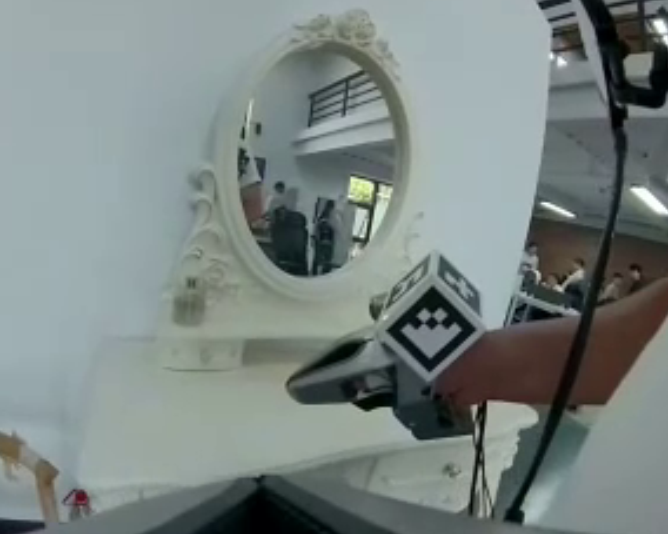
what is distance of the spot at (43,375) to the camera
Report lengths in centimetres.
70.2 centimetres

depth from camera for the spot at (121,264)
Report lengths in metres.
0.761 metres

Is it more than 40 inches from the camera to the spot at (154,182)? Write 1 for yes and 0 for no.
0

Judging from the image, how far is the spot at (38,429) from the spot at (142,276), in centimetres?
56.7 centimetres

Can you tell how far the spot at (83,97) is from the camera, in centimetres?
64.9 centimetres

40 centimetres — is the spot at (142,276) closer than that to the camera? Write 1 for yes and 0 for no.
0

